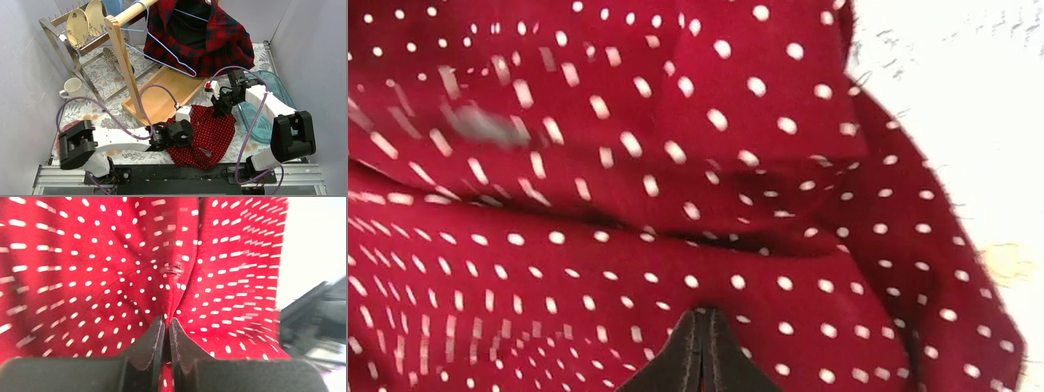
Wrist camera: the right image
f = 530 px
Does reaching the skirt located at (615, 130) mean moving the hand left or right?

Left.

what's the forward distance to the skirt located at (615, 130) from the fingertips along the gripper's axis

Approximately 0.061 m.

